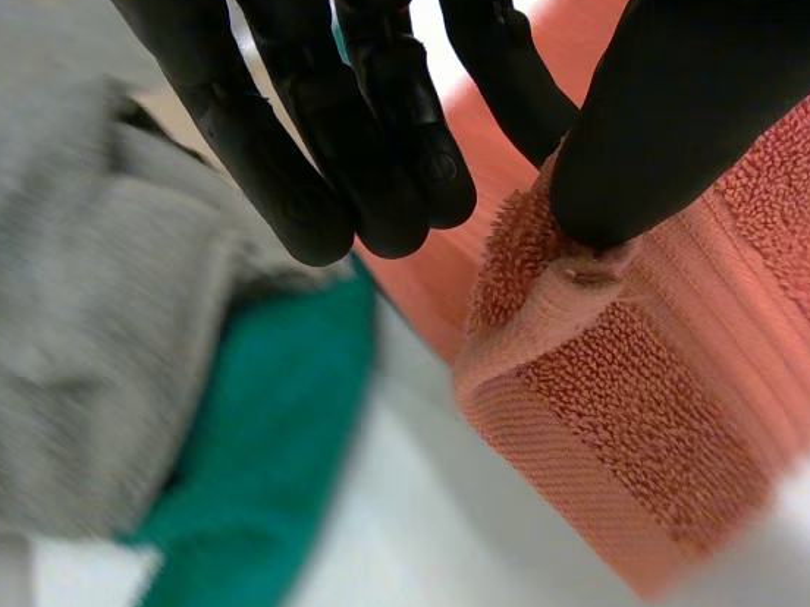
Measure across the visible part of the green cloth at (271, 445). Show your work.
Real size ≈ 6.2 cm
Edge pixels: (199, 411), (337, 478)
Size in pixels = √((337 - 199)² + (478 - 411)²) = 153 px
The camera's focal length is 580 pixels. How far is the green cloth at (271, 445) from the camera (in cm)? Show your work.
Distance from the camera = focal length · real size / size in pixels = 580 · 6.2 / 153 = 23.5 cm
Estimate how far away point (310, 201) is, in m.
0.116
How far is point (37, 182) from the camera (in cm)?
24.9
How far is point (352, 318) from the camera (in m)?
0.253
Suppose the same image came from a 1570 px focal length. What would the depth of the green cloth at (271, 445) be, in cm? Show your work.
Distance from the camera = focal length · real size / size in pixels = 1570 · 6.2 / 153 = 63.6 cm
